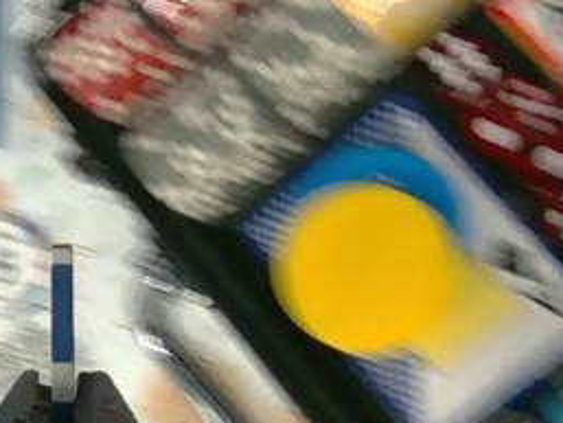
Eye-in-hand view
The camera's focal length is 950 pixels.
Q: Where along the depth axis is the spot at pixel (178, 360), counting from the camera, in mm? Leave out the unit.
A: 338
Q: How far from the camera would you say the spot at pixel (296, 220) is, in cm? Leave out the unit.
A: 30.4
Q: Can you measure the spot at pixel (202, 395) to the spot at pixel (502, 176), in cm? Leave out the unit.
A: 12.4
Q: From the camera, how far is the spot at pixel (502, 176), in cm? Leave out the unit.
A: 29.6
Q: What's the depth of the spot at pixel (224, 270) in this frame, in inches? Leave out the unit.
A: 11.8
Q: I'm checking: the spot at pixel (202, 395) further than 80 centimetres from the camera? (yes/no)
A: No.
